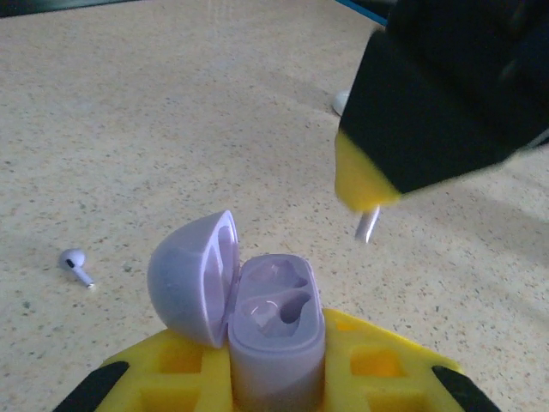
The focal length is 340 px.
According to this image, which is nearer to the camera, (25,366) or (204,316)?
(204,316)

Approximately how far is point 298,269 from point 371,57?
0.236 ft

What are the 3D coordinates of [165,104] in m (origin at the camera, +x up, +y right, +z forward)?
(0.115, -0.124, 0.379)

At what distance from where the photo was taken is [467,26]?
85 mm

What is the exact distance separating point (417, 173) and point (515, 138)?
0.027 meters

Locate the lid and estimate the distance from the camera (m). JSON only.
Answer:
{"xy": [193, 279], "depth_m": 0.062}

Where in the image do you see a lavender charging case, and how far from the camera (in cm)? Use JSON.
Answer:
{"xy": [276, 330], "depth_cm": 6.9}

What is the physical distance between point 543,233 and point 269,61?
402mm

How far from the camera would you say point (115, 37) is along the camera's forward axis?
0.454 metres

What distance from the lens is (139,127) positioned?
1.140 feet

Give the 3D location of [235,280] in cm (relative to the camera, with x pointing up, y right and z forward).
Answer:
(-1.9, -1.0, 8.5)

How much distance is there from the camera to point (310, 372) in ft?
0.201

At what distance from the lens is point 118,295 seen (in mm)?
233

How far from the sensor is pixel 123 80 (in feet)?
1.293

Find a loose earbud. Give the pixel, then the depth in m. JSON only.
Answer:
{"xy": [75, 264], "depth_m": 0.229}

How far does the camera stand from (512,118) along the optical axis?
0.289 feet

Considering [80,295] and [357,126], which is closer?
[357,126]

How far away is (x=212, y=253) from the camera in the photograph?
7.2 centimetres

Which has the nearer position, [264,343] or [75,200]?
[264,343]

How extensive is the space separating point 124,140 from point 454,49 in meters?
0.313
